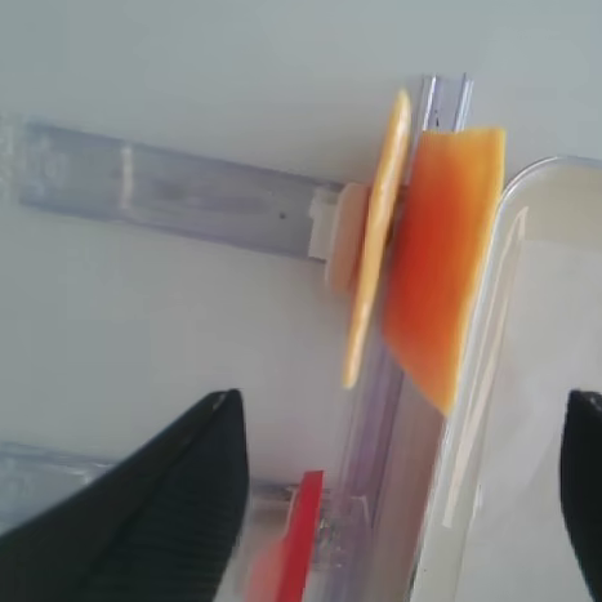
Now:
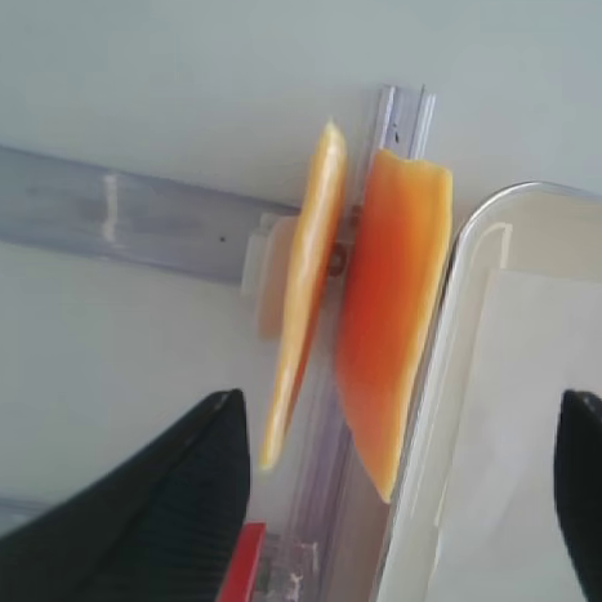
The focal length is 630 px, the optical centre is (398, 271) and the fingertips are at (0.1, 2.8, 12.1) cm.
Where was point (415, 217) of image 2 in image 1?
[470, 173]
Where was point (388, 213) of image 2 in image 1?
[438, 181]
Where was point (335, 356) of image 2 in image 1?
[385, 320]
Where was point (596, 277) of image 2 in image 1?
out of view
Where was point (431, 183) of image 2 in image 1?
[484, 144]
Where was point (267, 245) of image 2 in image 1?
[335, 208]
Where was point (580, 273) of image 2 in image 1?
out of view
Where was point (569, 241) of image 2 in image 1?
[593, 212]
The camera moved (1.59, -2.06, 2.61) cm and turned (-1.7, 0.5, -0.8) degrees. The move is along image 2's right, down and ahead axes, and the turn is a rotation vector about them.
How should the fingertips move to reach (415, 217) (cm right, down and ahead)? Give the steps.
Same point in image 1: (470, 173)
Lens distortion: small
With the camera's turn undone = (470, 173) rotated by (1.7, -0.5, 0.8) degrees = (466, 155)
Parallax in y = 155 - 217 = -62 px
Pixels from centre = 155 - 271 = -116 px
Depth = (focal length * move down - pixels from centre * move ahead) / parallax = (630 * (-2.06) - (-116) * 2.61) / (-62) = (-1297.8 - (-302.76)) / (-62) = -995.04 / (-62) = 16.0 cm
Right of the camera = (x - centre x) * depth / focal length = (415 - 398) * 16.0 / 630 = 0.4 cm
Down from the camera = (y - centre y) * depth / focal length = (217 - 271) * 16.0 / 630 = -1.4 cm
From the fingertips = (right, down, depth) - fingertips = (0.4, -1.4, 16.0) - (0.1, 2.8, 12.1) = (0.3, -4.2, 3.9) cm
Would closing now pinch that exact spot? no
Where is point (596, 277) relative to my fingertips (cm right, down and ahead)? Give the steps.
Same point in image 1: out of view, so can't triangulate
Estimated depth: about 25.3 cm
Right of the camera = (x - centre x) * depth / focal length = (596 - 398) * 25.3 / 630 = 8.0 cm
Down from the camera = (y - centre y) * depth / focal length = (277 - 271) * 25.3 / 630 = 0.2 cm
From the fingertips = (right, down, depth) - fingertips = (8.0, 0.2, 25.3) - (0.1, 2.8, 12.1) = (7.9, -2.6, 13.2) cm
Would closing now pinch that exact spot? no
